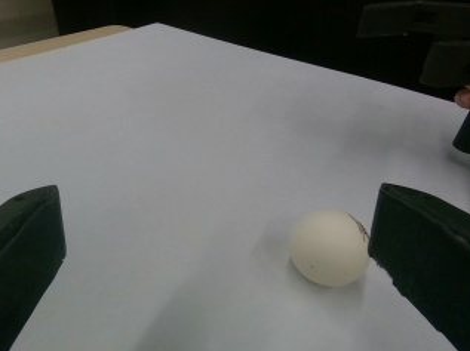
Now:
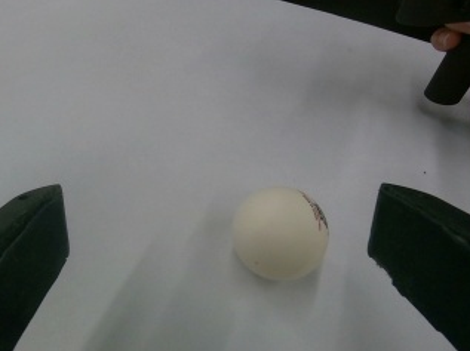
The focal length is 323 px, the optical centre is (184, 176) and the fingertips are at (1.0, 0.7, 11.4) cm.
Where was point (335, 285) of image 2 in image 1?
[379, 296]
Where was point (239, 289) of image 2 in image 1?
[295, 293]
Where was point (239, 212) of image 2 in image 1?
[294, 229]
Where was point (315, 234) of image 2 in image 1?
[360, 244]
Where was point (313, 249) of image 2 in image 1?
[359, 256]
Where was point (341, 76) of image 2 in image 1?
[374, 128]
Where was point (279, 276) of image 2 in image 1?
[331, 279]
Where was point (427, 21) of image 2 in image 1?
[445, 83]
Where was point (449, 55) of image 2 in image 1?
out of view
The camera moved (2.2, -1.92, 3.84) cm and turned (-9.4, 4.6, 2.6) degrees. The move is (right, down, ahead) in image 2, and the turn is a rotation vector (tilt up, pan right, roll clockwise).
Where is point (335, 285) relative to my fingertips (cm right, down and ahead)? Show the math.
Same point in image 1: (379, 296)
Lens distortion: small
Corrected for the turn = (379, 296) rotated by (9.4, -4.6, -2.6) degrees = (342, 227)
Parallax in y = 227 - 285 = -58 px
Pixels from centre = 227 - 176 = 51 px
Depth = (focal length * move down - pixels from centre * move ahead) / parallax = (323 * (-1.92) - 51 * 3.84) / (-58) = (-620.16 - 195.84) / (-58) = -816 / (-58) = 14.1 cm
Right of the camera = (x - centre x) * depth / focal length = (335 - 184) * 14.1 / 323 = 6.6 cm
Down from the camera = (y - centre y) * depth / focal length = (285 - 176) * 14.1 / 323 = 4.8 cm
Offset = (right, down, depth) - fingertips = (6.6, 4.8, 14.1) - (1.0, 0.7, 11.4) = (5.6, 4.1, 2.7) cm
Between the fingers? no
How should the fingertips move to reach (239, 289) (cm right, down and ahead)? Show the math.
Same point in image 1: (295, 293)
Lens distortion: small
Corrected for the turn = (295, 293) rotated by (9.4, -4.6, -2.6) degrees = (266, 230)
Parallax in y = 230 - 289 = -59 px
Pixels from centre = 230 - 176 = 54 px
Depth = (focal length * move down - pixels from centre * move ahead) / parallax = (323 * (-1.92) - 54 * 3.84) / (-59) = (-620.16 - 207.36) / (-59) = -827.52 / (-59) = 14.0 cm
Right of the camera = (x - centre x) * depth / focal length = (239 - 184) * 14.0 / 323 = 2.4 cm
Down from the camera = (y - centre y) * depth / focal length = (289 - 176) * 14.0 / 323 = 4.9 cm
Offset = (right, down, depth) - fingertips = (2.4, 4.9, 14.0) - (1.0, 0.7, 11.4) = (1.4, 4.2, 2.6) cm
Between the fingers? no
